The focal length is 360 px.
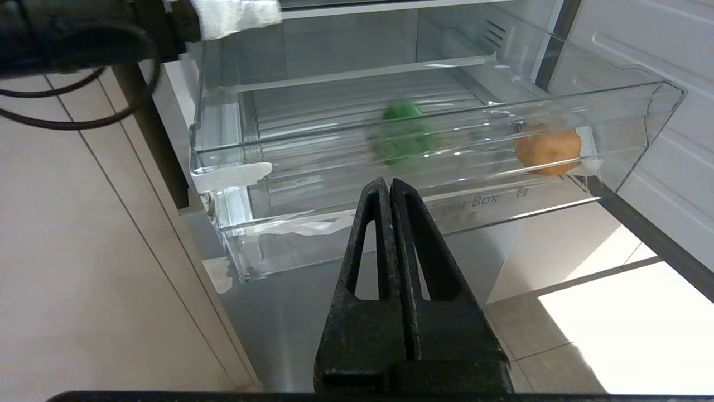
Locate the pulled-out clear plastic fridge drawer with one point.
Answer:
[334,224]

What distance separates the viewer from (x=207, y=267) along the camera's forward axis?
44.3 cm
